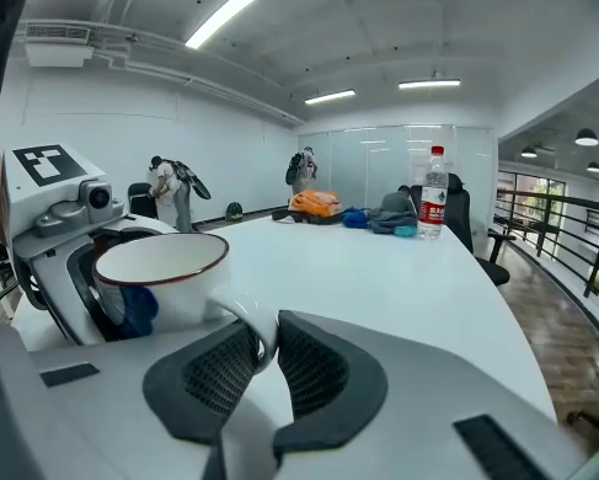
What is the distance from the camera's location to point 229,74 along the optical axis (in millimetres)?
3014

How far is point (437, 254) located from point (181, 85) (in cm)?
459.2

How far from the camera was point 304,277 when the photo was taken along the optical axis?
28.7 centimetres

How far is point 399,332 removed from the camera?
0.584ft

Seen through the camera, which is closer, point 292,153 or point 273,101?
point 273,101

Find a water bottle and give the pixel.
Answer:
(433, 195)

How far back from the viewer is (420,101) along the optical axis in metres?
3.685

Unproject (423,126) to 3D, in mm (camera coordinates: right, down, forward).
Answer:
(3219, -2713, 3839)

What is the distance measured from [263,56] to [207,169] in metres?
2.968

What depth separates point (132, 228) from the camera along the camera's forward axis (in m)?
0.135

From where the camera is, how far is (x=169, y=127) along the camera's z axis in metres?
2.614

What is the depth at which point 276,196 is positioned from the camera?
561.4 cm

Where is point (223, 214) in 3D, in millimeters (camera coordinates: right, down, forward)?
(-1822, -594, 4175)

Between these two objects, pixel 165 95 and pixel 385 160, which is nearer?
pixel 165 95

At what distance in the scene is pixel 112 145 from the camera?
188.9 cm

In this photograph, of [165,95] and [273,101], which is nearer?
[165,95]

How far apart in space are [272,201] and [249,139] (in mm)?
1945

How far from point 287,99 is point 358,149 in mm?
2602
